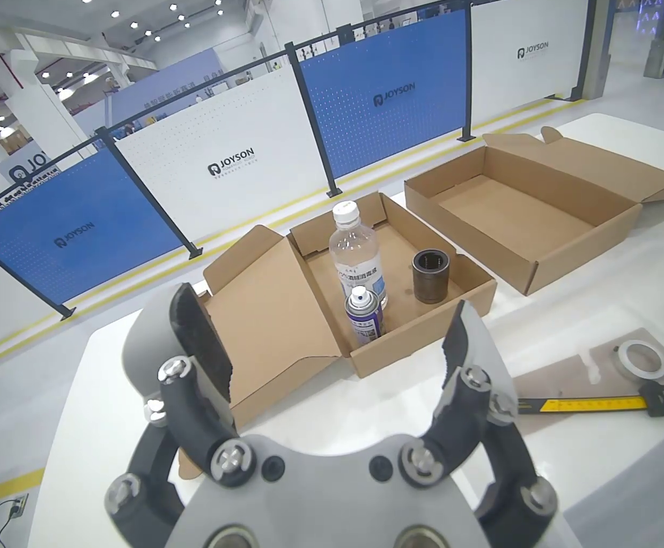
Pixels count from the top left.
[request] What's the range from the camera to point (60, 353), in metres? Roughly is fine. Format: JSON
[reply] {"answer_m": 1.9}
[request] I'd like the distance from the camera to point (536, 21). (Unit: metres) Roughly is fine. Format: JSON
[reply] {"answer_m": 2.1}
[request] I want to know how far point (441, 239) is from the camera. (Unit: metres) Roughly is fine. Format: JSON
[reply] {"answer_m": 0.4}
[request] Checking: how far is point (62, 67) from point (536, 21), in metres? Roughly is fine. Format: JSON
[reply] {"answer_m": 4.7}
